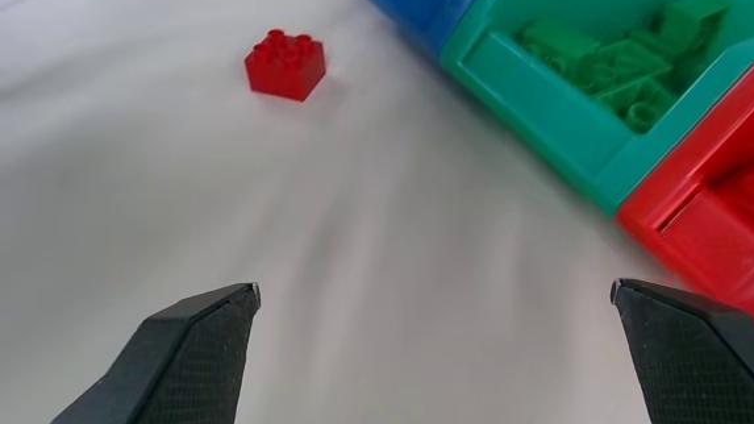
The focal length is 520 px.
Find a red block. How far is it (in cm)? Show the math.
Pixel: (284, 66)
Opposite edges: (247, 55), (325, 73)
Span in pixels = √((325 − 247)² + (73 − 55)²) = 80 px
Physical span ≈ 4.0 cm
Depth = focal length × physical span / span in pixels = 520 × 4.0 / 80 = 26.0 cm
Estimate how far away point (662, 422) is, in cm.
8.4
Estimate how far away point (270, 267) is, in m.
0.200
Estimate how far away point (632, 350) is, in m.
0.096
